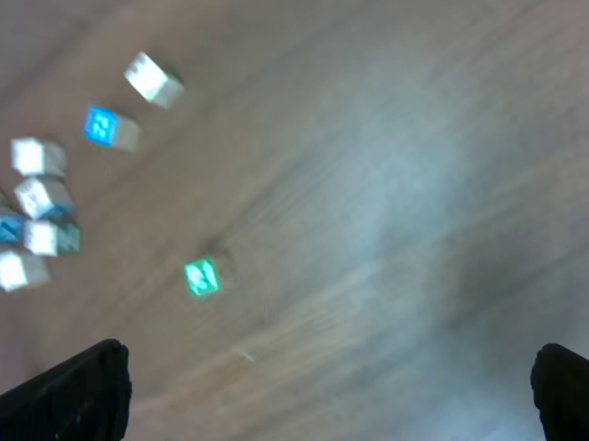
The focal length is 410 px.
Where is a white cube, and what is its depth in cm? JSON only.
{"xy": [21, 272], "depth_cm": 40.9}
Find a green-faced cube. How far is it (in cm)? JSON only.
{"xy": [203, 283], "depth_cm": 36.2}
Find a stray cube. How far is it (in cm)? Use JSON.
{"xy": [37, 155], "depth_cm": 40.6}
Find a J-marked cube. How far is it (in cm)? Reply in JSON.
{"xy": [153, 84], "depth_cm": 37.4}
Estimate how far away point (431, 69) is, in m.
0.348
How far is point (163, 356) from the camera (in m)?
0.404
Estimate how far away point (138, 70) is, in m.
0.379
